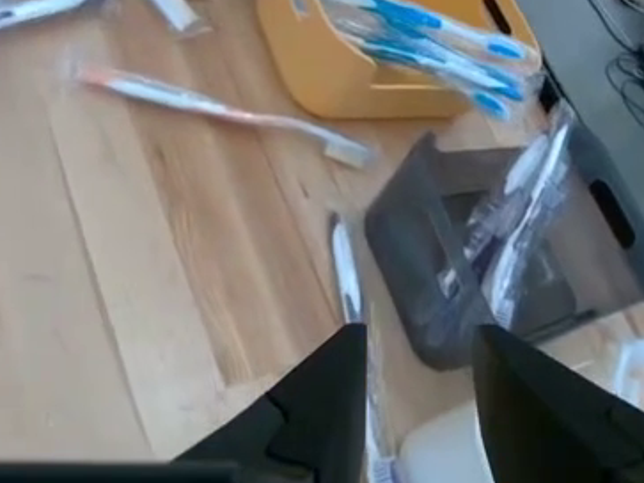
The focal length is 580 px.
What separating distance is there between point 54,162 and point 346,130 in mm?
195

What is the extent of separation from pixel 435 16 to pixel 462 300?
21.4 centimetres

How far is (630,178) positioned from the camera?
230.2 centimetres

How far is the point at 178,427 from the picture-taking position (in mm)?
280

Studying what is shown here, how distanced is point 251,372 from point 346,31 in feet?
0.818

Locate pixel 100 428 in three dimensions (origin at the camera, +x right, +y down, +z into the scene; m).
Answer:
(-0.099, 0.084, 0.265)

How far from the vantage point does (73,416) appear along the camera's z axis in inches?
10.36

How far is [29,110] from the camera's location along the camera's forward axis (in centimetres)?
31.9

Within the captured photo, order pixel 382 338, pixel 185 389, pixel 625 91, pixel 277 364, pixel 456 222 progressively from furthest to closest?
pixel 625 91
pixel 456 222
pixel 382 338
pixel 277 364
pixel 185 389

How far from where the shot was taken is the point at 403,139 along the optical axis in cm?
44.5

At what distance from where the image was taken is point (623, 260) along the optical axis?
0.413 meters

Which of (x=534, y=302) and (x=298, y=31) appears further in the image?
(x=534, y=302)

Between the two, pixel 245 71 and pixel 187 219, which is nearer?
pixel 187 219

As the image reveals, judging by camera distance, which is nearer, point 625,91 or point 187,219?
point 187,219

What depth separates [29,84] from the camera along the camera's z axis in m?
0.326

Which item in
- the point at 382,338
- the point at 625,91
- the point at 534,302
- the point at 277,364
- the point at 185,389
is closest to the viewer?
the point at 185,389

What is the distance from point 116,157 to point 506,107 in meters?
0.253

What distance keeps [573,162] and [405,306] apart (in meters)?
0.182

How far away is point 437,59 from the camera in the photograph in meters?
0.400

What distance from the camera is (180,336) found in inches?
11.84

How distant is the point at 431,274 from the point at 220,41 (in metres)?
0.217

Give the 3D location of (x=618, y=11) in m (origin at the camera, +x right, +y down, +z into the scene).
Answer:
(1.592, -1.235, 2.972)

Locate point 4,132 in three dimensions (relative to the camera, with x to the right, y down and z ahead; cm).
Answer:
(-16.2, -5.6, 30.8)
